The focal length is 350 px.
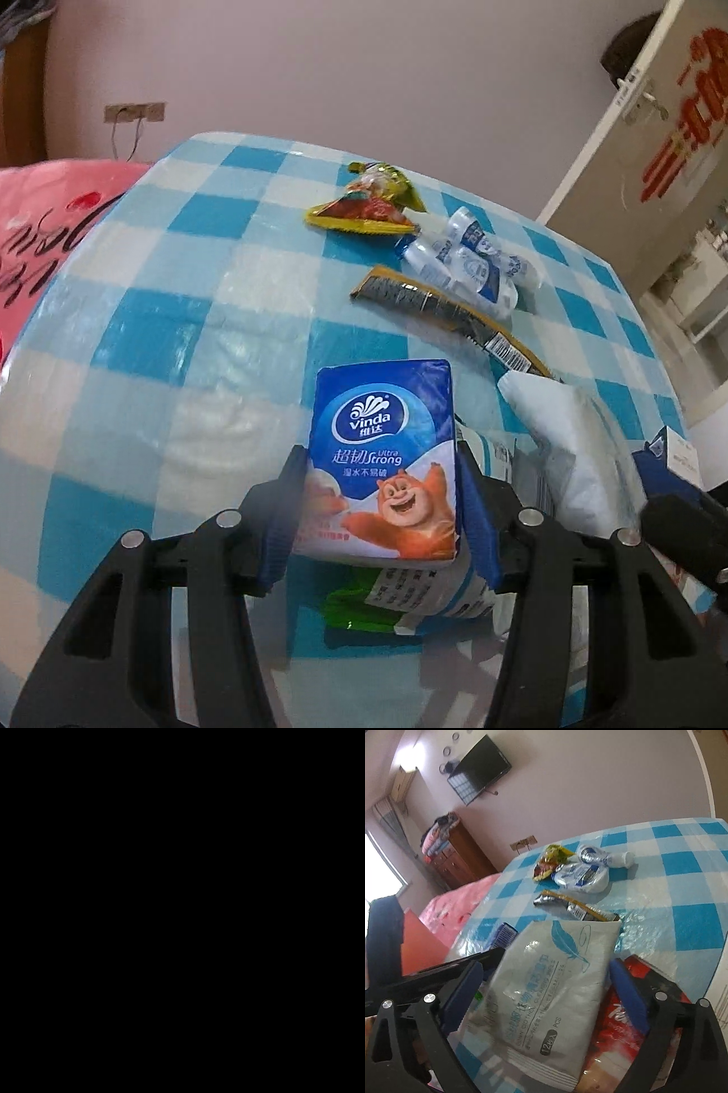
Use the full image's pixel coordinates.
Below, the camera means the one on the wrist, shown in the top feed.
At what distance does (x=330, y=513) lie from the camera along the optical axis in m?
0.099

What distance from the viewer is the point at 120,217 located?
188mm

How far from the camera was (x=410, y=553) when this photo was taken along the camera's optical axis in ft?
0.282

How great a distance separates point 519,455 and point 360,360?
0.103 meters

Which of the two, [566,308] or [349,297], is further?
[566,308]

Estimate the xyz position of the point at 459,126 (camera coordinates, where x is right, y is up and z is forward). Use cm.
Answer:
(34.8, 89.4, 103.5)

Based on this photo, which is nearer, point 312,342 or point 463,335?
point 312,342

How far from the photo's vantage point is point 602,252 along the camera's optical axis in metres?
1.081

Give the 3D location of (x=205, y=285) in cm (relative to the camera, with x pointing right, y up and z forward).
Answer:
(-9.1, 4.5, 17.9)

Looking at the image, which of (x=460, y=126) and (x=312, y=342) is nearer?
(x=312, y=342)

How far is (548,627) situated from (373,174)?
26.4 cm

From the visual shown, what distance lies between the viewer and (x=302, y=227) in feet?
0.763

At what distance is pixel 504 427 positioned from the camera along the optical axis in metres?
0.184

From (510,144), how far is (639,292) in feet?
3.633

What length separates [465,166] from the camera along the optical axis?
116.8cm

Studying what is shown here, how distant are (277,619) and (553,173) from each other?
158.5 cm

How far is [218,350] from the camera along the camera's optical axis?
6.27 inches
